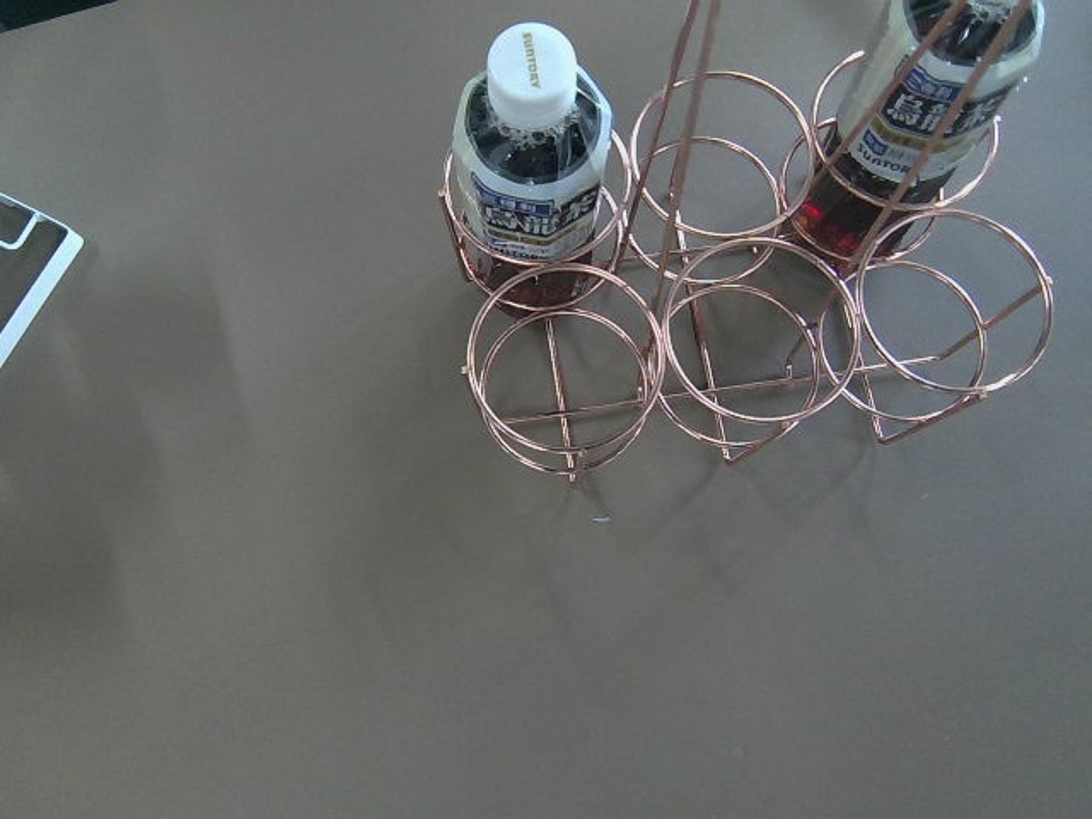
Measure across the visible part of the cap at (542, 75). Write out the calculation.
Physical size: about 3.0 cm
Edge pixels: (487, 75), (575, 75)
Size in pixels = 575 - 487 = 88 px
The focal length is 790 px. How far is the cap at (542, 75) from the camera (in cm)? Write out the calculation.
Depth = focal length * physical size / size in pixels = 790 * 3.0 / 88 = 26.9 cm
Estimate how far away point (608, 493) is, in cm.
44.6
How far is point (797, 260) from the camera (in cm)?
47.5
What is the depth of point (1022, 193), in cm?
48.5
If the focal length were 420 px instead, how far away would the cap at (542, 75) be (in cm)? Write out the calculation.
Depth = focal length * physical size / size in pixels = 420 * 3.0 / 88 = 14.3 cm
